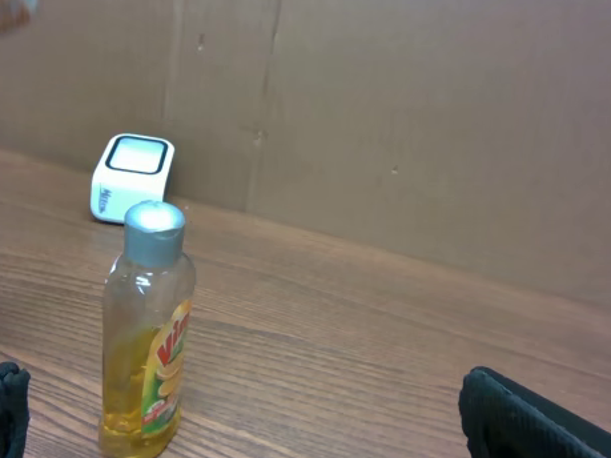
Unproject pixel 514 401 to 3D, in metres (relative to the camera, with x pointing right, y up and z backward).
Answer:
(0.037, -0.031, -0.081)

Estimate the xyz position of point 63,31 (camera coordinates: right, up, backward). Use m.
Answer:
(-0.359, 0.294, -0.599)

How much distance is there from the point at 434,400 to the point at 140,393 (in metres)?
0.257

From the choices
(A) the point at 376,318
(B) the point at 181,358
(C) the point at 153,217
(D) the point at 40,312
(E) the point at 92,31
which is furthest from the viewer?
(E) the point at 92,31

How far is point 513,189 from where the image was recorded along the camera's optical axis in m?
0.587

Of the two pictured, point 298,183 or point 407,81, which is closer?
point 407,81

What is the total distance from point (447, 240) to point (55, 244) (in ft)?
1.659

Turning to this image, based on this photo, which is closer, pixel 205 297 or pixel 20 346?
pixel 20 346

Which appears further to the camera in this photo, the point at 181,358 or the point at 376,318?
the point at 376,318

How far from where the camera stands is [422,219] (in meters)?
0.618

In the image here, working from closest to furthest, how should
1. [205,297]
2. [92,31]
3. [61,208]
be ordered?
[205,297], [61,208], [92,31]

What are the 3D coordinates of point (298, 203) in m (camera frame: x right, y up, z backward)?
(-0.012, 0.038, -0.639)

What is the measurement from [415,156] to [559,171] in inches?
6.73

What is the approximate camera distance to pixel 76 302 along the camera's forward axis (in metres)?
0.379

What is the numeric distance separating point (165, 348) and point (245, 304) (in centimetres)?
21.7

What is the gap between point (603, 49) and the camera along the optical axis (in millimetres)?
518

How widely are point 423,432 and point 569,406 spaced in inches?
6.39

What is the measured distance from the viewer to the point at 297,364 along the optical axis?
0.381 m

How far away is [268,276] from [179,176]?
0.253 m

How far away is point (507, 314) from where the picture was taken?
0.550m

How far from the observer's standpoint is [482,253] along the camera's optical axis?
2.050ft

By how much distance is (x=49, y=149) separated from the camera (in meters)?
0.675

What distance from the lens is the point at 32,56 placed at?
2.038 ft
